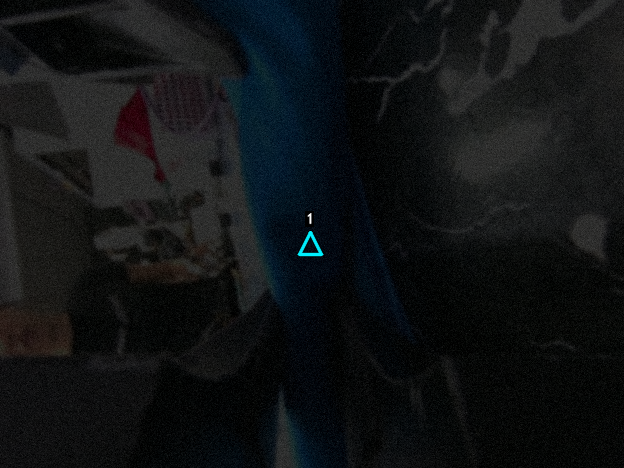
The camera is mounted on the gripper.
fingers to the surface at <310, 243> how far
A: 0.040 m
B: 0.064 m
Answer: A: 0.040 m
